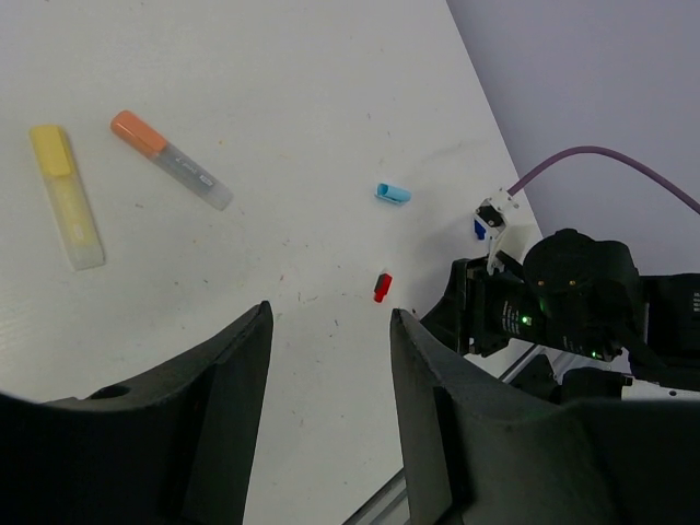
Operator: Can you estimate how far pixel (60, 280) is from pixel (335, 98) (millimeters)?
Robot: 365
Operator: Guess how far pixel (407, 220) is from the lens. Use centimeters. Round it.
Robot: 56
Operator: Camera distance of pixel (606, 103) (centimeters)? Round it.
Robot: 64
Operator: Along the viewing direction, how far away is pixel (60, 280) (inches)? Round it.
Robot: 13
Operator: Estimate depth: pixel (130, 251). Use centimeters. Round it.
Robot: 36
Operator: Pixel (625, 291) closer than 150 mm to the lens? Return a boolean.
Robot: False
